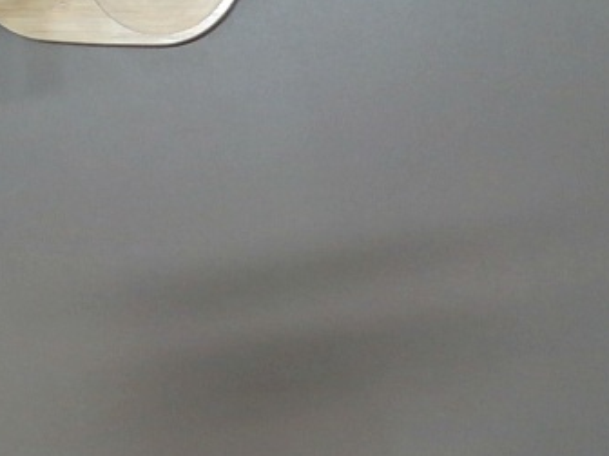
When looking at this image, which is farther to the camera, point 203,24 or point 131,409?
point 131,409

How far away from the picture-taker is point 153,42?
53.9 centimetres

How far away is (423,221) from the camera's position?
57.2cm

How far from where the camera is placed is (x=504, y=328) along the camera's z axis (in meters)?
0.59

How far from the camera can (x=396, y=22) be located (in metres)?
0.54

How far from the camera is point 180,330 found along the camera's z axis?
587 millimetres

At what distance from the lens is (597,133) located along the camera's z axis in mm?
559

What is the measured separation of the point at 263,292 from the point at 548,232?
23.4 centimetres

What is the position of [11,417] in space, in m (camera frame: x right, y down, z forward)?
(-0.259, 0.167, 0.601)

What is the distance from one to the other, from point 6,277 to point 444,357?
375 millimetres

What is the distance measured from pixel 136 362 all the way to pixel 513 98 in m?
0.38

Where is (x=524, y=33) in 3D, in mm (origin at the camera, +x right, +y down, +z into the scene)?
(166, -148, 545)

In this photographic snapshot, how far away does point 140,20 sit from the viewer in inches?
21.10

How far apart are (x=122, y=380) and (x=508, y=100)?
392 millimetres

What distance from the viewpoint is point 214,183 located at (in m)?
0.56

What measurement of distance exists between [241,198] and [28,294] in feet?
0.66

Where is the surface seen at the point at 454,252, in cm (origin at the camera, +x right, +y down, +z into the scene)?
(12.0, 2.0, 57.6)

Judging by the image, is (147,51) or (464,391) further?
(464,391)

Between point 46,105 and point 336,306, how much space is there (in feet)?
0.94

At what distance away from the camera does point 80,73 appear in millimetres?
548
